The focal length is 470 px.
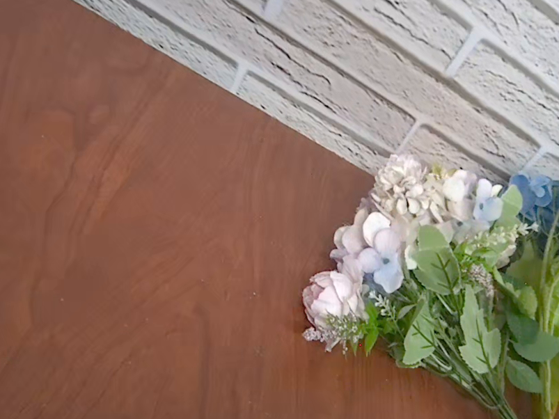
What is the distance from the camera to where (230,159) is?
1.397 ft

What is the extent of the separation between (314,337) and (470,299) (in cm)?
12.4

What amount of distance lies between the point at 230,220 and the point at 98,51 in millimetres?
186

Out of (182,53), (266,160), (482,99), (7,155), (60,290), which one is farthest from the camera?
(182,53)

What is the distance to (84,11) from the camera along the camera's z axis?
0.47 m

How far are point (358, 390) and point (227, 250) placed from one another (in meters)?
0.14

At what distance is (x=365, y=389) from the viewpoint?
0.32 meters

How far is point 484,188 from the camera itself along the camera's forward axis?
350mm

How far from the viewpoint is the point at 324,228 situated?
1.367 ft

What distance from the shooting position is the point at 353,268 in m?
0.33

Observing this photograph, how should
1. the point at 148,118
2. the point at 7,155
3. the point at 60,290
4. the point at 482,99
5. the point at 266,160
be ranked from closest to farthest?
the point at 60,290 < the point at 7,155 < the point at 148,118 < the point at 266,160 < the point at 482,99

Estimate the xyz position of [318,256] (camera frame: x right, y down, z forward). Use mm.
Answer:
(34, 39, 390)

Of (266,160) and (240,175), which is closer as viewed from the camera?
(240,175)

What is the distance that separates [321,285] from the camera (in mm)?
321

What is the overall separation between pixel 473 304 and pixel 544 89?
0.801ft

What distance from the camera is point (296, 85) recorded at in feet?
1.65

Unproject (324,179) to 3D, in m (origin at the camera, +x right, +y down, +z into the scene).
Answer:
(0.046, -0.024, 0.465)

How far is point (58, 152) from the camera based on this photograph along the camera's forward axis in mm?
352

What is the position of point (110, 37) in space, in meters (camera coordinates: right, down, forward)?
(-0.144, -0.137, 0.466)

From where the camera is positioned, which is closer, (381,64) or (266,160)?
(266,160)

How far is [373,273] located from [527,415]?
0.652 feet

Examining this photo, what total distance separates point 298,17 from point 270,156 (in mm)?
125

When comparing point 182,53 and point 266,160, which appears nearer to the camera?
point 266,160
